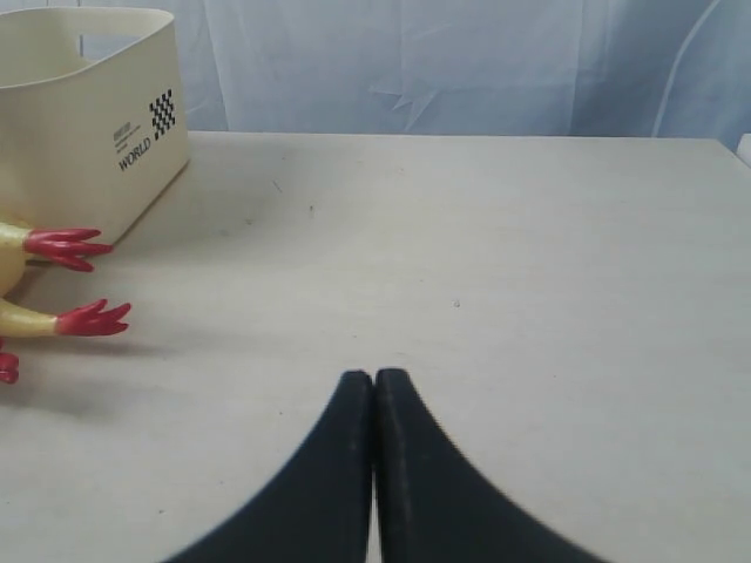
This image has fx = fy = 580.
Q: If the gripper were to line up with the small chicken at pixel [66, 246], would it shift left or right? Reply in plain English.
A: From what I can see, left.
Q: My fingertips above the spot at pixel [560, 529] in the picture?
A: Yes.
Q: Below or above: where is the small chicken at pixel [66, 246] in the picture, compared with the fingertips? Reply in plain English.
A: In the picture, the small chicken at pixel [66, 246] is above the fingertips.
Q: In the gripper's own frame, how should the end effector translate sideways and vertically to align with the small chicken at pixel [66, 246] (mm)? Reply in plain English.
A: Move 179 millimeters left and 40 millimeters down.
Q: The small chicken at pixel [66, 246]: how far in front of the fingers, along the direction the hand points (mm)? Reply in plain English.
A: The small chicken at pixel [66, 246]: 223 millimeters.
